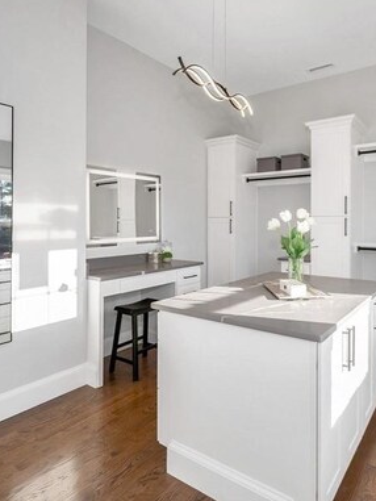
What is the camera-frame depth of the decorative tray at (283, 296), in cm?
209.6
